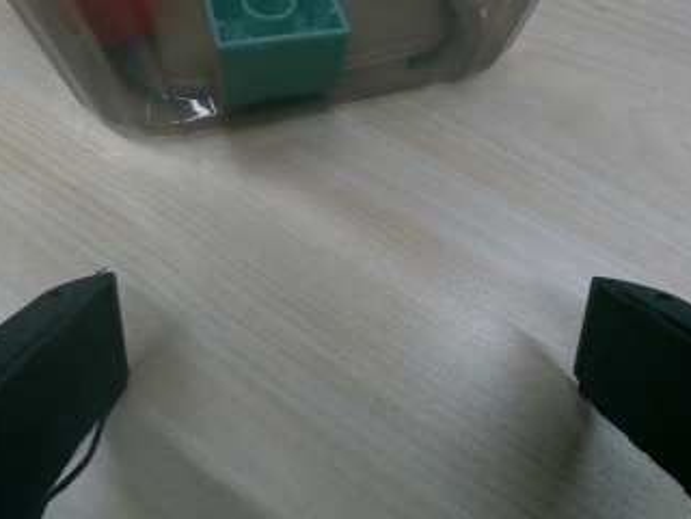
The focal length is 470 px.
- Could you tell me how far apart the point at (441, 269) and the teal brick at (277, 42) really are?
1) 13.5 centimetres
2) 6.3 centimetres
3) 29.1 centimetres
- 2
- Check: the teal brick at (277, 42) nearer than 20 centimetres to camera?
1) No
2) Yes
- 2
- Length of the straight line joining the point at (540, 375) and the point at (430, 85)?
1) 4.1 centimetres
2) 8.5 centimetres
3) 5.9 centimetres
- 2
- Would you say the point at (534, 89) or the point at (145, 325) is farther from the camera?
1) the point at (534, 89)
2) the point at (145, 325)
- 1
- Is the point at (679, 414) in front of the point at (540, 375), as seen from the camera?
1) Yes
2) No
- 1
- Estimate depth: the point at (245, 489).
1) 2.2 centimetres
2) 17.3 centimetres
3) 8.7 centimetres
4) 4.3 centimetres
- 3
